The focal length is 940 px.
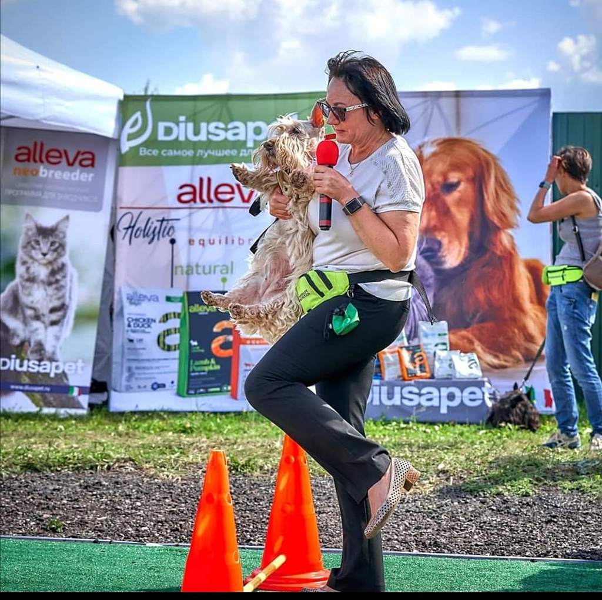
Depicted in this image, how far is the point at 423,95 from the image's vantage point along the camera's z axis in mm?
10039

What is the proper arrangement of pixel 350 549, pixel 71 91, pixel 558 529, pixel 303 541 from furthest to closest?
1. pixel 71 91
2. pixel 558 529
3. pixel 303 541
4. pixel 350 549

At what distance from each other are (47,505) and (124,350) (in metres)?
4.02

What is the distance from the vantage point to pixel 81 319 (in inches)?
411

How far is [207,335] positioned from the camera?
1036cm

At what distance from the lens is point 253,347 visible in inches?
405

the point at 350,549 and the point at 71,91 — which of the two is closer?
the point at 350,549

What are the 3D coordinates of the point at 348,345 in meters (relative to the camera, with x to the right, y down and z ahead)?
(0.18, 0.17, 3.61)

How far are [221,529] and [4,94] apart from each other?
23.1 feet

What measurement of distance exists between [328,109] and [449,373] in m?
6.60

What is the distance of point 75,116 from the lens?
9945 millimetres

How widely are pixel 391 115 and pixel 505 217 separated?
21.6 ft

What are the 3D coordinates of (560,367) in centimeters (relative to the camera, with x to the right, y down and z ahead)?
(220, 57, 800)

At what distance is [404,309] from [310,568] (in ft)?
4.74

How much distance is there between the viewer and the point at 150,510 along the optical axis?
20.7ft

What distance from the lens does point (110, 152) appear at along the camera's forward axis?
10516 millimetres

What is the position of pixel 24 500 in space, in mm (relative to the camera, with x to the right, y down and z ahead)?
(-1907, 1387, 6516)

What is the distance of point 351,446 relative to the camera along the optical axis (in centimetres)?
352

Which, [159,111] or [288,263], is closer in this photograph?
[288,263]

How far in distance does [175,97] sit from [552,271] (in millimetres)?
4705

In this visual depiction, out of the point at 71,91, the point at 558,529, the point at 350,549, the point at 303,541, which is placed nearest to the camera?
the point at 350,549

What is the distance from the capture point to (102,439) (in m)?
9.02

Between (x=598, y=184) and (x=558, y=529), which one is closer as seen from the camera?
(x=558, y=529)
